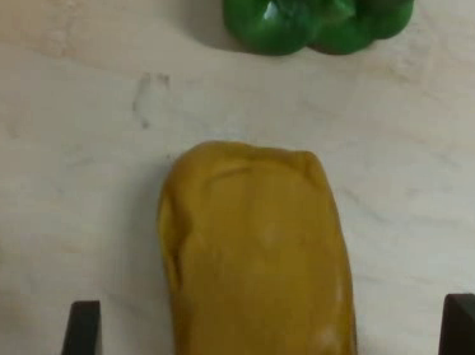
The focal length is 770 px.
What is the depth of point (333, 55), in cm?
27.9
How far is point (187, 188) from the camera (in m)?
0.219
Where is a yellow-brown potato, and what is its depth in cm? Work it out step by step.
Pixel: (257, 297)
Opposite edges: (171, 299), (351, 281)
Size in the image = √((351 − 171)² + (299 − 281)²) = 181 px
Actual size ≈ 4.9 cm
Depth = focal length × actual size / size in the image = 770 × 4.9 / 181 = 20.8 cm
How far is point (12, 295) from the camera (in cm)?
25.1
